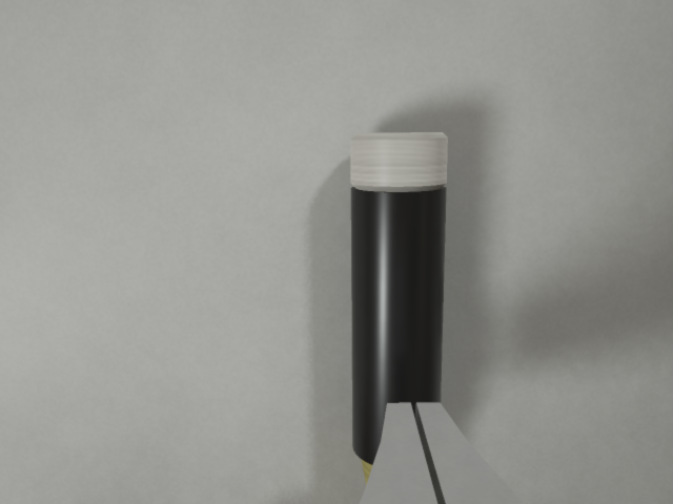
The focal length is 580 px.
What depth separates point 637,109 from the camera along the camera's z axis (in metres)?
0.11

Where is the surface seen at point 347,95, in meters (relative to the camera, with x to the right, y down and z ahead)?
(0.002, -0.030, 0.111)

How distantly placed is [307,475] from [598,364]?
6.7 cm

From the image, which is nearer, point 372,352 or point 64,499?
point 372,352

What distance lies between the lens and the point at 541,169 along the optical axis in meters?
0.12

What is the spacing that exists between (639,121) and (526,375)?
56 mm

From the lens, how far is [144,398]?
0.402 ft

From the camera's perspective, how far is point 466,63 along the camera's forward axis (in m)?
0.11

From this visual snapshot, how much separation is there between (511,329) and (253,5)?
0.08m

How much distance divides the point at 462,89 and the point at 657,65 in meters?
0.04

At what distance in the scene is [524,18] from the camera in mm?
109

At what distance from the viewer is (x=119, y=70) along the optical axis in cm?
10.9

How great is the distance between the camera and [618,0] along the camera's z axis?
109mm

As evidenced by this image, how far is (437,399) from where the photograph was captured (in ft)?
0.36

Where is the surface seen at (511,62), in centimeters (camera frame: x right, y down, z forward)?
(3.3, -3.6, 11.0)

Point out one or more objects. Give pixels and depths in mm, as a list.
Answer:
- marker (395, 277): 101 mm
